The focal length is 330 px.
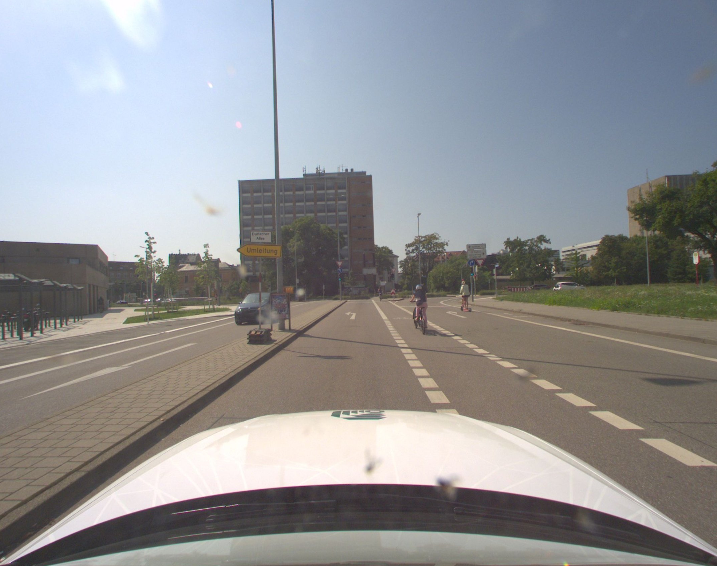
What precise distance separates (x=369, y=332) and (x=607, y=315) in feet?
35.0

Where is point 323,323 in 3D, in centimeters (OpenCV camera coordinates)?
(-153, 175, 1421)

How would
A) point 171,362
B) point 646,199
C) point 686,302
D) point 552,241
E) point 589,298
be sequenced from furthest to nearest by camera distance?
1. point 552,241
2. point 646,199
3. point 589,298
4. point 686,302
5. point 171,362

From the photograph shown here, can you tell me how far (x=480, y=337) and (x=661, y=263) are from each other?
89.6 metres

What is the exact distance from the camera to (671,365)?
20.0 ft

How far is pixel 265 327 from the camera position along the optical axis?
1271 cm

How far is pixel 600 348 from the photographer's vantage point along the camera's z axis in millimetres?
7923

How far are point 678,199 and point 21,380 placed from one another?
1619 inches

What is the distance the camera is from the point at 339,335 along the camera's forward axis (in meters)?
10.5

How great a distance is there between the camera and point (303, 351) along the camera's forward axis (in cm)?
798

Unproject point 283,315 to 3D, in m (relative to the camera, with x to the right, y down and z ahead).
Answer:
(-2.55, 1.10, 11.00)

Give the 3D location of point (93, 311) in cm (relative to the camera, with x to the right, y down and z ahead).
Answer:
(-2756, 292, 3329)

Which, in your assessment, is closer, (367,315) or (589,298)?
(367,315)

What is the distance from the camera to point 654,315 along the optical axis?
43.2 feet

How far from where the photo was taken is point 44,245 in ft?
111

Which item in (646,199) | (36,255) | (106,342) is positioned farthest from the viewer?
(36,255)

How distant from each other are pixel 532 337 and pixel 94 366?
11.1 meters

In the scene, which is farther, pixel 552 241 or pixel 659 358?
pixel 552 241

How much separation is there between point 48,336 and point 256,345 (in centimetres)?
1192

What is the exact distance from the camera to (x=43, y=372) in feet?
21.6

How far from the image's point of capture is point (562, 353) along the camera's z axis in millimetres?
7346

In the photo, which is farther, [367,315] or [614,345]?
[367,315]

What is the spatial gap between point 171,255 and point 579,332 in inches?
1315
